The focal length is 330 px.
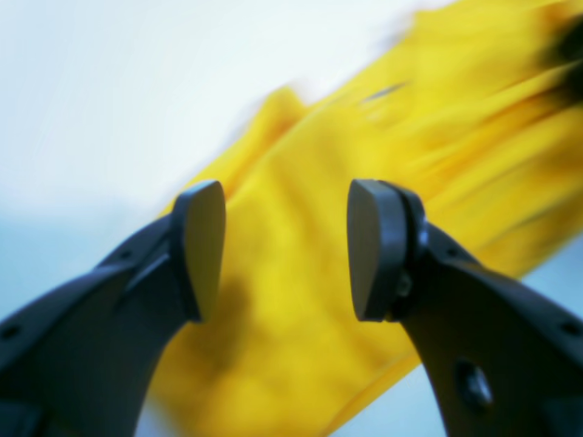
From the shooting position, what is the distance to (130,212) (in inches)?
8.45

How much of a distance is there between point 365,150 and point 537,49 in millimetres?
137

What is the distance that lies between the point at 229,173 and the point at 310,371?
13.4cm

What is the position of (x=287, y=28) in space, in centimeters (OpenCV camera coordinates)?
(-0.3, -12.9, 22.4)

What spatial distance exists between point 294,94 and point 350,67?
0.041 metres

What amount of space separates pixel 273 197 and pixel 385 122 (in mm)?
88

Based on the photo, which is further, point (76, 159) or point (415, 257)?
point (76, 159)

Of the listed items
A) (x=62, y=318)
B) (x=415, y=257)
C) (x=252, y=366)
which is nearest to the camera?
(x=62, y=318)

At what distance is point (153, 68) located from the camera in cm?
22.5

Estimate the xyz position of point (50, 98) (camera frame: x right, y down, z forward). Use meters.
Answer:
(-0.165, -0.082, 0.226)

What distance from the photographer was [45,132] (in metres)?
0.224

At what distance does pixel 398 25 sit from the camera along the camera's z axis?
21.9 centimetres

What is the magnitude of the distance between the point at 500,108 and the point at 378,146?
8.7 centimetres

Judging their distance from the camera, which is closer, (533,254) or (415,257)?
(415,257)

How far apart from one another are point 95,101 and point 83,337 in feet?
0.700

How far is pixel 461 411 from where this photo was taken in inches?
2.77

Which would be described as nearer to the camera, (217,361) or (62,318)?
(62,318)

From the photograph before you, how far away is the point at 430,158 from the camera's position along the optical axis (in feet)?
0.706

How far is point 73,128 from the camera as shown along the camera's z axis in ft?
0.733

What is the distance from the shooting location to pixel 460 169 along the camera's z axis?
0.214 meters

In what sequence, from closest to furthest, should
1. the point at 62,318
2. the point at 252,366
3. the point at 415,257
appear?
the point at 62,318 < the point at 415,257 < the point at 252,366

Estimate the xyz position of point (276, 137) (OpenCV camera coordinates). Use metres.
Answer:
(-0.010, -0.053, 0.216)

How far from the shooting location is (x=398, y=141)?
0.705ft
